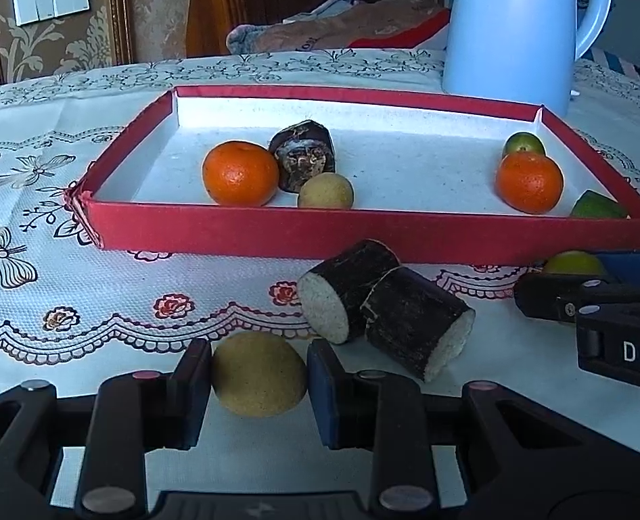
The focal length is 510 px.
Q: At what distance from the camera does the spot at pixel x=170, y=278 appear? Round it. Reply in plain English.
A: Roughly 9in.
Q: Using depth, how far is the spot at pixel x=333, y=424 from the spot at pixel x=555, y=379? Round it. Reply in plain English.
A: About 5in apart.
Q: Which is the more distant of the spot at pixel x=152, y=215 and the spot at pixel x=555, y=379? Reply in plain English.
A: Probably the spot at pixel x=152, y=215.
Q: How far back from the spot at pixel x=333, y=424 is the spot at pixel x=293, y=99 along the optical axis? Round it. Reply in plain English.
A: It's 11in deeper.
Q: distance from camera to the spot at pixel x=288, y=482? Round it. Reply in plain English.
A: 6in or so.
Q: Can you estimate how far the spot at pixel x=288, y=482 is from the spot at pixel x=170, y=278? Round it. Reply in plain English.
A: approx 5in
